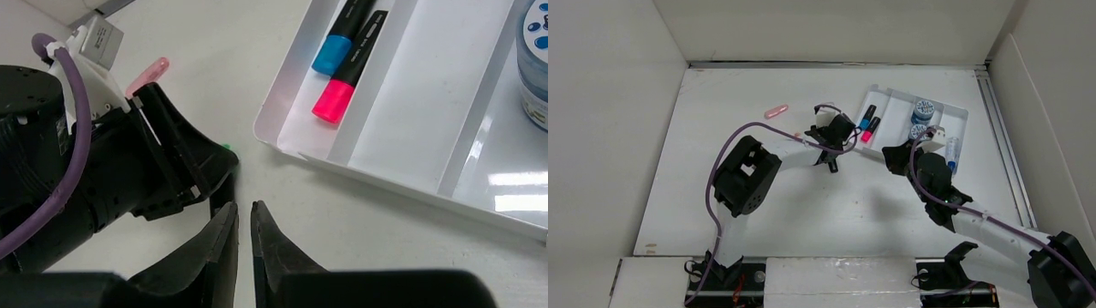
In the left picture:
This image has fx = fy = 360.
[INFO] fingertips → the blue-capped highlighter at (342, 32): 22.8 cm
